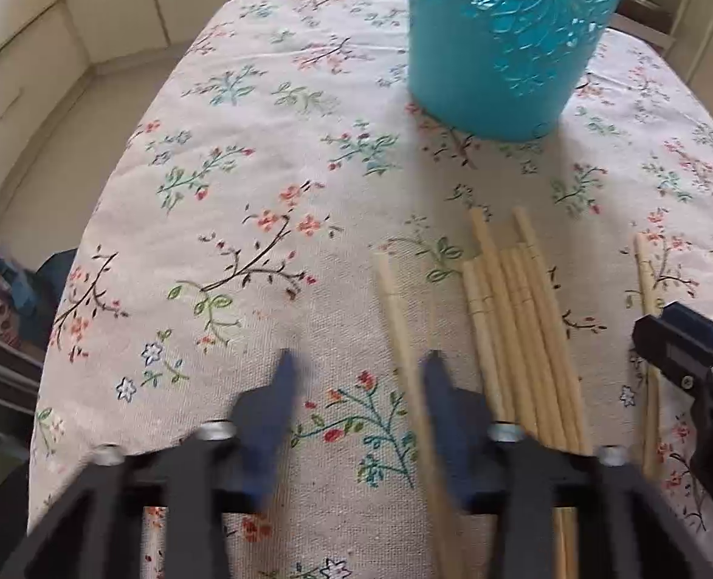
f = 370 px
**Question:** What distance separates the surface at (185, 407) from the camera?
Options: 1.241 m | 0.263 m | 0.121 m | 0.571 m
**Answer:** 0.121 m

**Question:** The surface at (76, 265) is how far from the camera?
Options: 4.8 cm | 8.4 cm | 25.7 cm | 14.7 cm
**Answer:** 14.7 cm

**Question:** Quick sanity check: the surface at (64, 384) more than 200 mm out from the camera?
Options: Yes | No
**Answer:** No

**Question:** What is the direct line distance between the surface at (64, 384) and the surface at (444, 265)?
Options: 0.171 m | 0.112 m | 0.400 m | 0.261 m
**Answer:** 0.171 m

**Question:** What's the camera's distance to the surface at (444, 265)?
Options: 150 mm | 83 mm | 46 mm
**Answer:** 150 mm

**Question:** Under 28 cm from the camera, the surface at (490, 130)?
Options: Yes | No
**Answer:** Yes

